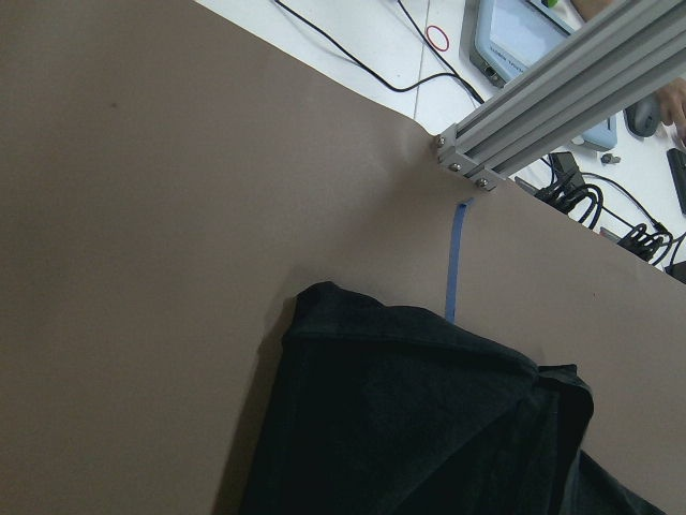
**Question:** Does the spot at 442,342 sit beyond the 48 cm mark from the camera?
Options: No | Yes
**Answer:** No

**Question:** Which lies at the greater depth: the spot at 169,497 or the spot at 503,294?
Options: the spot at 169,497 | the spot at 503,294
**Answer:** the spot at 503,294

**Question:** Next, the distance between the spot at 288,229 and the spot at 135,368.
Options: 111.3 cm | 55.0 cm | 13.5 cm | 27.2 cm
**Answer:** 13.5 cm

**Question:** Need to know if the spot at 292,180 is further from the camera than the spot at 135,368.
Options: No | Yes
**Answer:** Yes

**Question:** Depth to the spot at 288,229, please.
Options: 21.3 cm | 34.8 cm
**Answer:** 34.8 cm

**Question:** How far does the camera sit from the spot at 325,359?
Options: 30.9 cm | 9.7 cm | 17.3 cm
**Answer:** 30.9 cm

